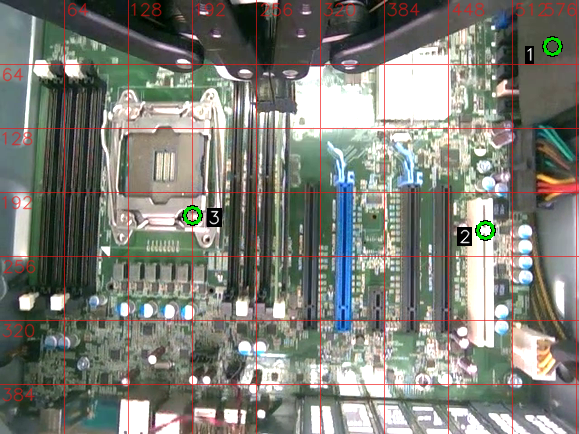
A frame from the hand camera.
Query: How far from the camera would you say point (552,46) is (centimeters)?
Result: I'd estimate 17.8 centimetres.
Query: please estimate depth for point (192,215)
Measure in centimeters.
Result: Approximately 22.5 centimetres.
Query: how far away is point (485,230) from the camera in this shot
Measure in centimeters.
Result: The depth is 20.9 centimetres.
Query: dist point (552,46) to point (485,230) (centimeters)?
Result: roughly 10.1 centimetres
